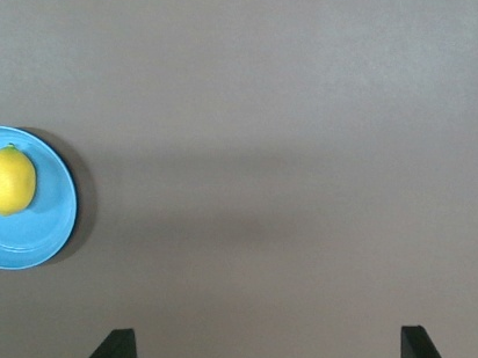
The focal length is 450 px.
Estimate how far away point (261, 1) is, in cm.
56.8
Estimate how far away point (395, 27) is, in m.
0.57
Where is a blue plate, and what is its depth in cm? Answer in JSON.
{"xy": [33, 234], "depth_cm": 62.0}
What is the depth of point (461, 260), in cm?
61.3
